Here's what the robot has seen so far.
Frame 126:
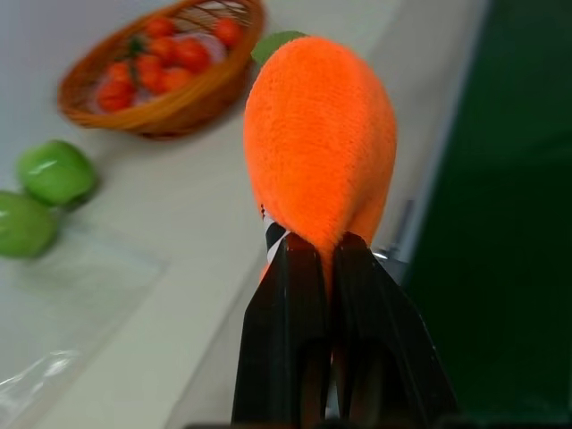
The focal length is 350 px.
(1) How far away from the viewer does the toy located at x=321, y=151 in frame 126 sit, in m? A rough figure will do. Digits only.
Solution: 0.09
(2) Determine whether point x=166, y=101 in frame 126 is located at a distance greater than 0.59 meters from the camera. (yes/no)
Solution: no
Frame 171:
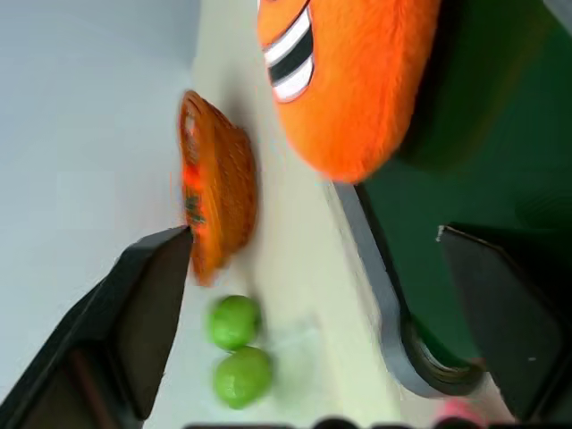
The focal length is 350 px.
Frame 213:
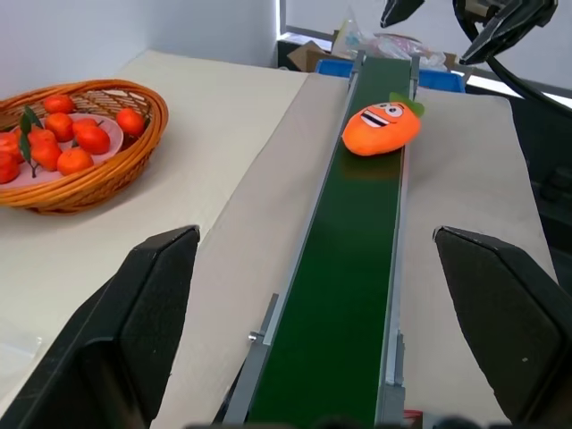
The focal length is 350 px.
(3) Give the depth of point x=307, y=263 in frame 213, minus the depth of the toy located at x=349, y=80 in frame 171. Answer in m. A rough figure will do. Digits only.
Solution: 0.19
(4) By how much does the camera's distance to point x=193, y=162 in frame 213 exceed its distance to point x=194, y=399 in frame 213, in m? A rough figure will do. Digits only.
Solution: 0.21
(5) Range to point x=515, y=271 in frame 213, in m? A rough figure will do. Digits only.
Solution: 0.07
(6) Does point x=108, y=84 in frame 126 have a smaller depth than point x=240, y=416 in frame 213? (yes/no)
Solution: no
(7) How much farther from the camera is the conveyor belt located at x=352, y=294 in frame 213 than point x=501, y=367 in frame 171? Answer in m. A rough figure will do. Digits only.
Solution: 0.20
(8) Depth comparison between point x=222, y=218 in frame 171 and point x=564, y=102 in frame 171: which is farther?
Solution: point x=222, y=218 in frame 171
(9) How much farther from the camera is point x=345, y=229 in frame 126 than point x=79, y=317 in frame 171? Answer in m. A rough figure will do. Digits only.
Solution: 0.02
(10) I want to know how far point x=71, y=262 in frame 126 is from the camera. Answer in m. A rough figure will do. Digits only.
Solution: 0.35
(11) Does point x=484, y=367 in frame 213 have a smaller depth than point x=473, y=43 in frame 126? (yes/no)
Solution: yes
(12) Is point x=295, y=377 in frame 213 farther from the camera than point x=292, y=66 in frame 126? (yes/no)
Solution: yes
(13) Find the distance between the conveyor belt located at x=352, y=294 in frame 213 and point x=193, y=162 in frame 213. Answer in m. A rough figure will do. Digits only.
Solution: 0.32
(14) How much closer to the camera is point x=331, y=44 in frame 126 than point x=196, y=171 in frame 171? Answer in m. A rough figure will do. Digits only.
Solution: 0.48
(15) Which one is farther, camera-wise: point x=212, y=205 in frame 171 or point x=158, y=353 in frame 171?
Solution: point x=212, y=205 in frame 171
